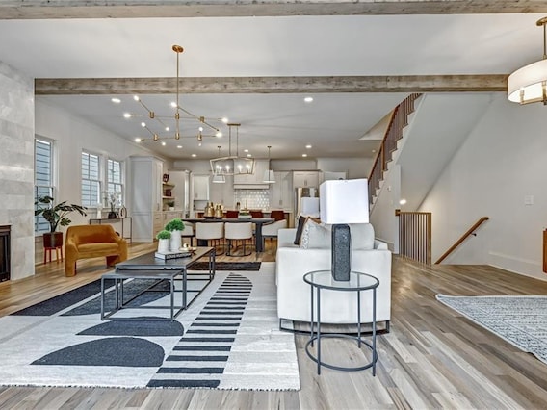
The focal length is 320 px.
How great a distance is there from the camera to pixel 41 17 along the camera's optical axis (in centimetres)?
284

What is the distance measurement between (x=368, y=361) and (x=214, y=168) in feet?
17.9

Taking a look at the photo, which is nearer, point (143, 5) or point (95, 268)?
point (143, 5)

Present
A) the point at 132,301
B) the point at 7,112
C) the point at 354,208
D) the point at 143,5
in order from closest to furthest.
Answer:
the point at 354,208
the point at 143,5
the point at 132,301
the point at 7,112

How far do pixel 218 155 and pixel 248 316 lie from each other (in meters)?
8.51

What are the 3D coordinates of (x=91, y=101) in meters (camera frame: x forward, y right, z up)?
(5.66, -3.21, 1.83)

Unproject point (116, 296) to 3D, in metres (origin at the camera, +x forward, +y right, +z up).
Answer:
(3.41, -1.67, -0.98)

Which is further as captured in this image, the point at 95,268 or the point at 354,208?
the point at 95,268

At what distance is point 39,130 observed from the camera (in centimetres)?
562

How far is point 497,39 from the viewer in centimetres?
362

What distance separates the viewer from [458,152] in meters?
6.44

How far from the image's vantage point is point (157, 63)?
4.22 metres

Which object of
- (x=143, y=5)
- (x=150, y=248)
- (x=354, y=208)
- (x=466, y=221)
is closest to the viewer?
(x=354, y=208)

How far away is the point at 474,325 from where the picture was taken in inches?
111

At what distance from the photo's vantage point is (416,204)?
798 centimetres

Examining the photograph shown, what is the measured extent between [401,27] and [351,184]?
220 cm

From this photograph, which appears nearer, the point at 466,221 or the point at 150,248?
the point at 466,221

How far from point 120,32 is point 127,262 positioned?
95.7 inches

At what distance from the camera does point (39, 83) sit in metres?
4.79

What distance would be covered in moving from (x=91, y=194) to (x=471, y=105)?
7.99m

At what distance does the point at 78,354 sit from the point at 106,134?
6.76 m

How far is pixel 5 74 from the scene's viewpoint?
4.24m

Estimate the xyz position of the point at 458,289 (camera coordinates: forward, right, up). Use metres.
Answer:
(4.04, 2.32, -1.05)
